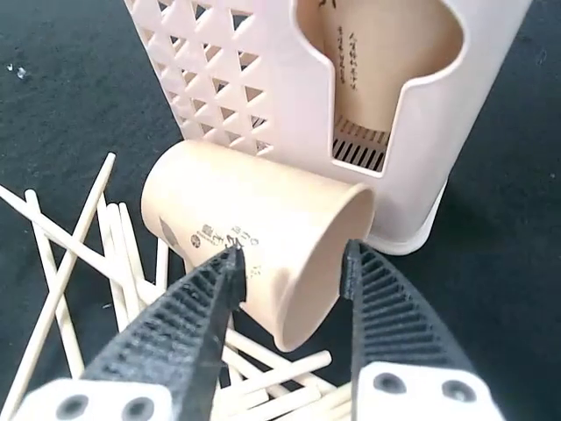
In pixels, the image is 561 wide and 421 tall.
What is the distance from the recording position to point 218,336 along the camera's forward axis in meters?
0.106

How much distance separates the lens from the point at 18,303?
0.204 m

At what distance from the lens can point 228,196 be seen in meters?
0.154

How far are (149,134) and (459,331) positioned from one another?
0.206 metres

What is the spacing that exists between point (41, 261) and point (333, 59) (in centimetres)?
18.6

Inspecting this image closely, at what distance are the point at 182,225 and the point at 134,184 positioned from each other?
0.088 metres

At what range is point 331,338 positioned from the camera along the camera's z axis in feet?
0.587

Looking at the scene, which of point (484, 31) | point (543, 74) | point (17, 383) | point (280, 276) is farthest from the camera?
point (543, 74)

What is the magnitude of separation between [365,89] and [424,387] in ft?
0.315

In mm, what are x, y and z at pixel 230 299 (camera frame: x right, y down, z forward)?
(-13, 28, 119)

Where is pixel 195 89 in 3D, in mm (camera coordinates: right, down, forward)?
(-35, -52, 177)

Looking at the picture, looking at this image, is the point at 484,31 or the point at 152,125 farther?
the point at 152,125

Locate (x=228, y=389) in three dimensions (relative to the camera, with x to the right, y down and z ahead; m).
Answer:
(-0.018, 0.072, 0.156)

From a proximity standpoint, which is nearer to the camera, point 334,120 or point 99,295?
point 334,120

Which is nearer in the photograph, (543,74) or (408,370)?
(408,370)

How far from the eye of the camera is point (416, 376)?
0.079 m

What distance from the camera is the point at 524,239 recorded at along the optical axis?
19.6 centimetres

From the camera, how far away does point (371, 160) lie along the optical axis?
16.5 cm

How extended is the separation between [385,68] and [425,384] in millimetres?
92

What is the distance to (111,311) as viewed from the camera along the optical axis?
196 millimetres

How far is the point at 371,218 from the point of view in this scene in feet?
0.577

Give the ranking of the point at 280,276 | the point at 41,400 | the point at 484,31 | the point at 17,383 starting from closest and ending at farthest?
the point at 41,400 < the point at 484,31 < the point at 280,276 < the point at 17,383
